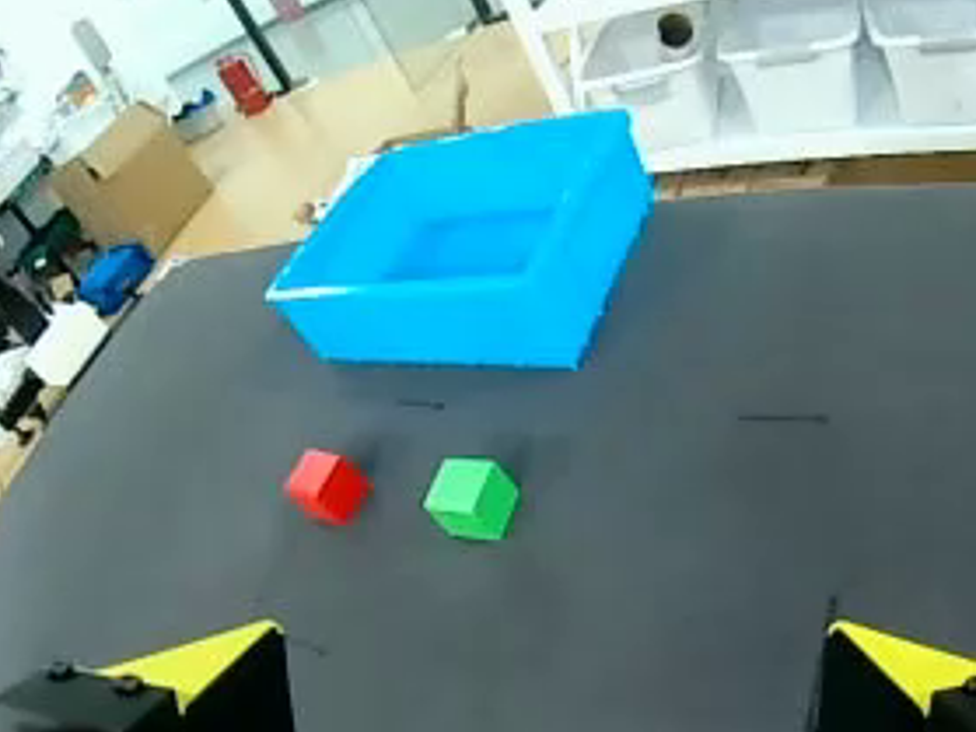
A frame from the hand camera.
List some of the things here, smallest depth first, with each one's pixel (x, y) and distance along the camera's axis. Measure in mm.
- green cube: [474, 499], 344 mm
- red cube: [323, 485], 391 mm
- blue plastic bin: [501, 246], 531 mm
- white plastic storage box: [669, 96], 1540 mm
- cardboard box: [141, 183], 2935 mm

